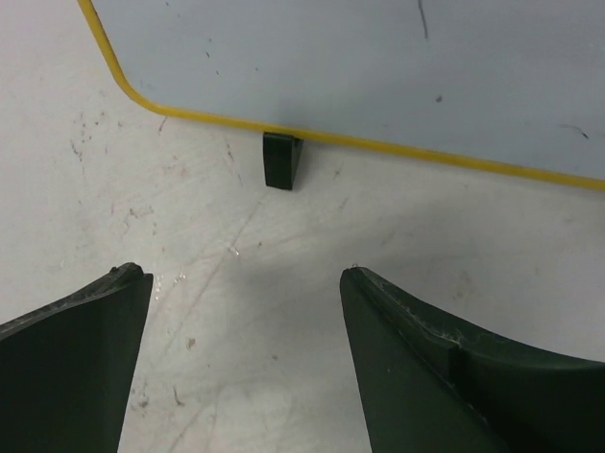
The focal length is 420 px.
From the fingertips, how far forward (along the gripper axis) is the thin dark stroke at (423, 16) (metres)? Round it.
0.05 m
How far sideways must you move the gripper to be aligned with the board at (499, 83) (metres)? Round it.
right by 0.08 m
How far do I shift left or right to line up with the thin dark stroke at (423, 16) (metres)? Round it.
right by 0.05 m
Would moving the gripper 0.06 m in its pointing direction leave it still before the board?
no
